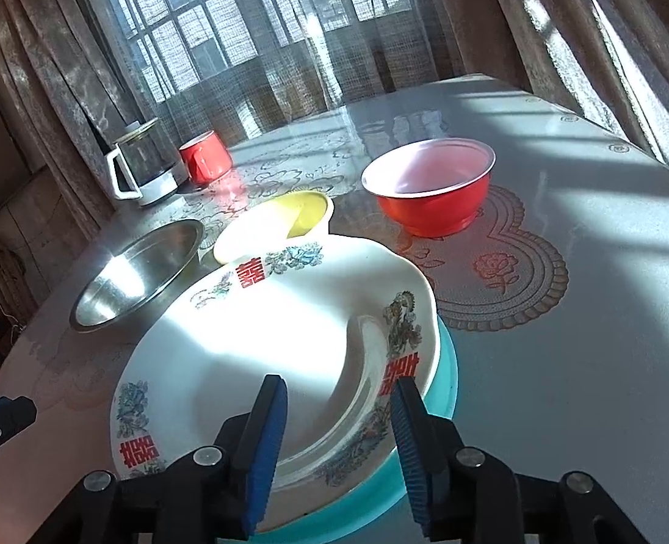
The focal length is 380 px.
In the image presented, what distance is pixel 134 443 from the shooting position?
0.563ft

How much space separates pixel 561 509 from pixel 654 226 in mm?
283

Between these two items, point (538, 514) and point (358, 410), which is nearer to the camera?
point (538, 514)

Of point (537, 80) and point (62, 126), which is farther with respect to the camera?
point (62, 126)

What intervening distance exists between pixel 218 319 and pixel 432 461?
0.21 meters

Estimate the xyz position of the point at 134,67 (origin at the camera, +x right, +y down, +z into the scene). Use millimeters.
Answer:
(-651, -673, 967)

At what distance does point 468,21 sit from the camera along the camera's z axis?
78.2 centimetres

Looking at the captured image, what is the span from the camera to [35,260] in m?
1.44

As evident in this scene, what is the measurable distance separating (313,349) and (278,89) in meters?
1.04

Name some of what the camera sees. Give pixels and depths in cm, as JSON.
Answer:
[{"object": "teal plate", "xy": [375, 499], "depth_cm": 14.5}, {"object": "white plate", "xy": [249, 341], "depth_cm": 24.2}]

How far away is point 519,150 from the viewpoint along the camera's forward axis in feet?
1.27

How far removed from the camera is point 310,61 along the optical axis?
1000 mm

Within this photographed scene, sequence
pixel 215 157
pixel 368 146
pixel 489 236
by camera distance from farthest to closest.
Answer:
pixel 215 157
pixel 368 146
pixel 489 236

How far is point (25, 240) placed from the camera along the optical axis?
1380 millimetres

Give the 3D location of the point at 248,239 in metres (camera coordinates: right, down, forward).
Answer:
(-0.086, -0.033, 0.368)

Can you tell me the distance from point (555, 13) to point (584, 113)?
0.846 ft

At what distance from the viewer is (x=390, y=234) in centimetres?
33.4

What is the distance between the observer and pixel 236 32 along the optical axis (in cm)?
100.9
